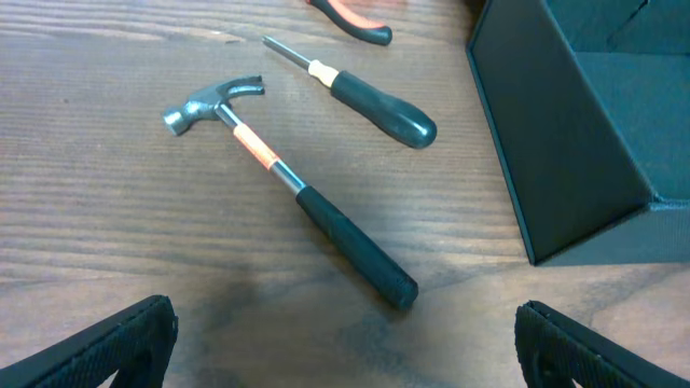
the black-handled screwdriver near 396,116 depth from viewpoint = 0.218 metres
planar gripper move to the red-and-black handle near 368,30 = right: 0.016 metres, up: 0.068 metres
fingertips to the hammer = 0.173 metres
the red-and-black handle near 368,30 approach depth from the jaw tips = 0.222 metres
